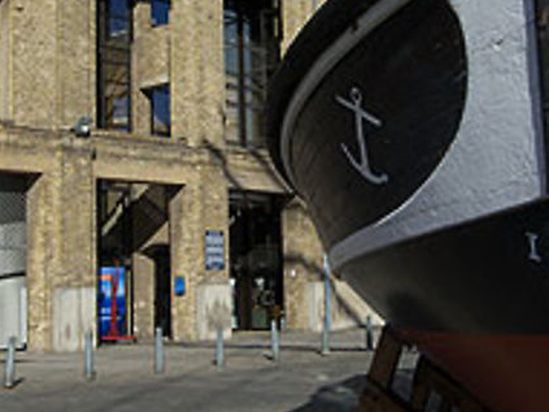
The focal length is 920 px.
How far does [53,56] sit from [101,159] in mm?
2692

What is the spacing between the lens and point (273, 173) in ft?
88.0

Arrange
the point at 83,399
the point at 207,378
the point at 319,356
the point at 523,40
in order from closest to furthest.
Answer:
the point at 523,40 → the point at 83,399 → the point at 207,378 → the point at 319,356

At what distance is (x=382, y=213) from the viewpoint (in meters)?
4.48

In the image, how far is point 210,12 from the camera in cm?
2509

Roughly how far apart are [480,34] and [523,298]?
108 cm

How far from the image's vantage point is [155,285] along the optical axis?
85.8ft

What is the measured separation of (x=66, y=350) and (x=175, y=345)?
9.74 feet

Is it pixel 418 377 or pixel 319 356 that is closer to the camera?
pixel 418 377

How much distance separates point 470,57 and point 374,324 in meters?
26.0

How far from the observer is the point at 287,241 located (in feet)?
90.7

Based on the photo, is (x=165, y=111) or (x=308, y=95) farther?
(x=165, y=111)

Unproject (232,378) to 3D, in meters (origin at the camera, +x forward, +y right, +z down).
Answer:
(14.82, -0.66, 2.74)

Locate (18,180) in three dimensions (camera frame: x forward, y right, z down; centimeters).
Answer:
(2130, -591, -61)

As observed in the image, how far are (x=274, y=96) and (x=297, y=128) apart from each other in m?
0.24

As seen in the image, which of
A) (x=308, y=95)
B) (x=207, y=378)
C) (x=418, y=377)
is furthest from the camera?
(x=207, y=378)

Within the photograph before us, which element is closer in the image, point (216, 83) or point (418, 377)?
point (418, 377)

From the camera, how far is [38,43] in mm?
21062

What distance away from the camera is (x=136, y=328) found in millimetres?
25586

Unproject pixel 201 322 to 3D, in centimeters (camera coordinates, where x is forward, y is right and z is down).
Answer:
(2408, -189, 302)

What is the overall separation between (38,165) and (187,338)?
20.3ft

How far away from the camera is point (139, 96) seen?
26.1 m

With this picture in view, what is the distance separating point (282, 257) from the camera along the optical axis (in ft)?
92.5
